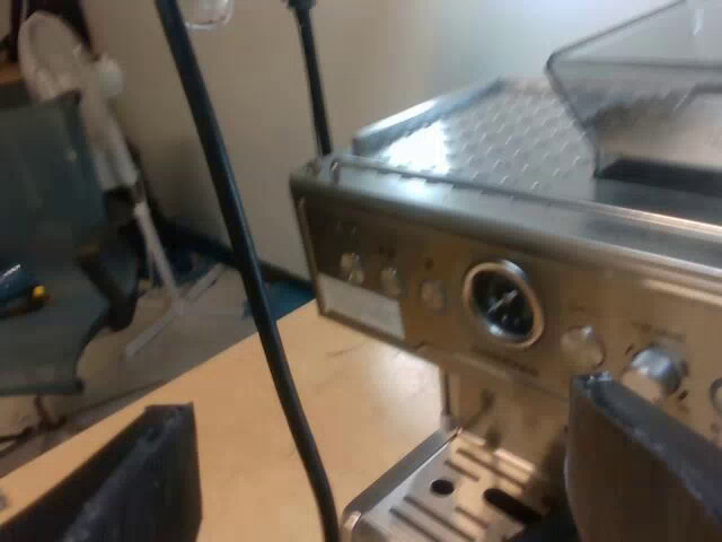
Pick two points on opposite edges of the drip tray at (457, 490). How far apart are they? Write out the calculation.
Physical span ~ 14.1 cm
Edges: (371, 487), (558, 487)
Apparent span = 558 - 371 = 187 px
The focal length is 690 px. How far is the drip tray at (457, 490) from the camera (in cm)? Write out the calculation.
Distance from the camera = focal length * physical span / apparent span = 690 * 14.1 / 187 = 52.0 cm
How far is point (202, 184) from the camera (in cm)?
234.1
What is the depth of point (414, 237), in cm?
33.2
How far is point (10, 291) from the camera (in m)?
1.583
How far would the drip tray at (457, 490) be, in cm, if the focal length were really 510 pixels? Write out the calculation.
Distance from the camera = focal length * physical span / apparent span = 510 * 14.1 / 187 = 38.5 cm
